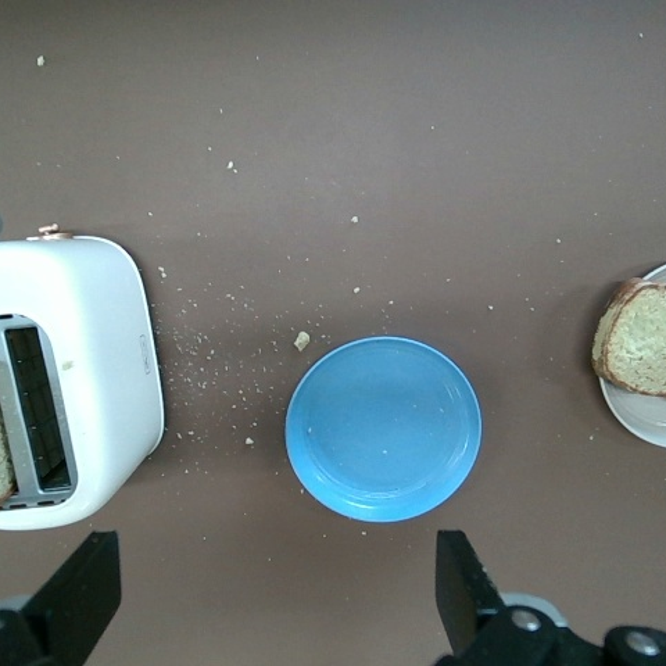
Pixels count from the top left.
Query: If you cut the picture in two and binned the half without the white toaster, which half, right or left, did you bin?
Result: right
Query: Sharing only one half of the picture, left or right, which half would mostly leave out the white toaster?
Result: right
